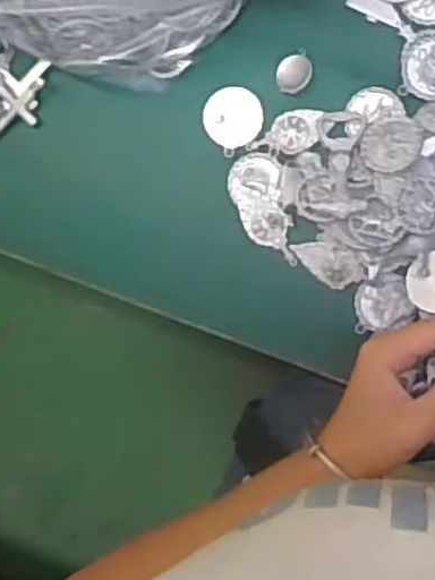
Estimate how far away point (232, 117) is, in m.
0.499
